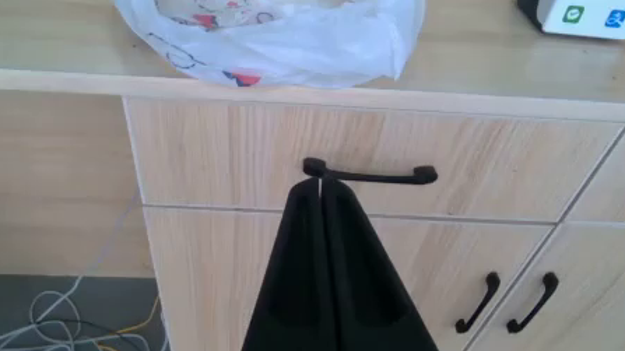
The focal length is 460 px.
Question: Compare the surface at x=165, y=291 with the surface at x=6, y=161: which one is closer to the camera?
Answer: The surface at x=165, y=291

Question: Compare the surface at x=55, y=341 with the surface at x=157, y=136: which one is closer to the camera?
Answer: The surface at x=157, y=136

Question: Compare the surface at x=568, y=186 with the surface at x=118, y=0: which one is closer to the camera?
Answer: The surface at x=118, y=0

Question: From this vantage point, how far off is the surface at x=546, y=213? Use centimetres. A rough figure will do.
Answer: About 50 centimetres

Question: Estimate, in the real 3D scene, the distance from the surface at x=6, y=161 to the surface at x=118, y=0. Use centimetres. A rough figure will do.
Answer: About 77 centimetres

